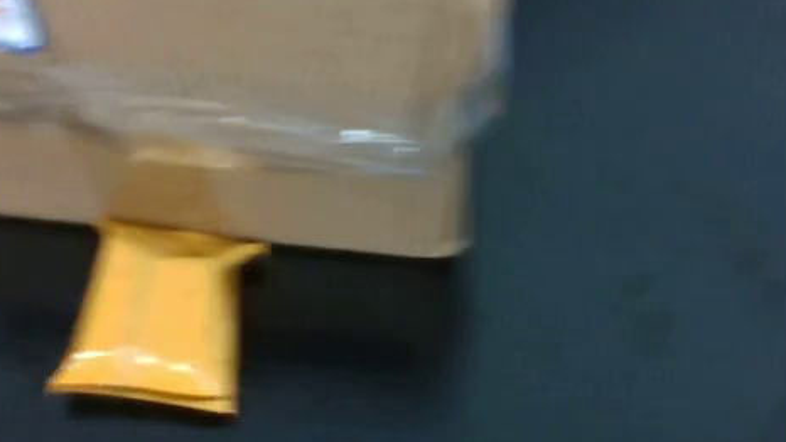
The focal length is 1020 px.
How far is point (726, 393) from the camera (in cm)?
44.8
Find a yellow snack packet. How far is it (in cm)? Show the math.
Location: (157, 323)
Edges: (143, 401), (172, 231)
Apparent size = √((172 − 143)² + (401 − 231)²) = 172 px
Real size ≈ 7.8 cm
Depth = focal length × real size / apparent size = 1020 × 7.8 / 172 = 46.3 cm
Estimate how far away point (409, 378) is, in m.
0.443
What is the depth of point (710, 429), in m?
0.440
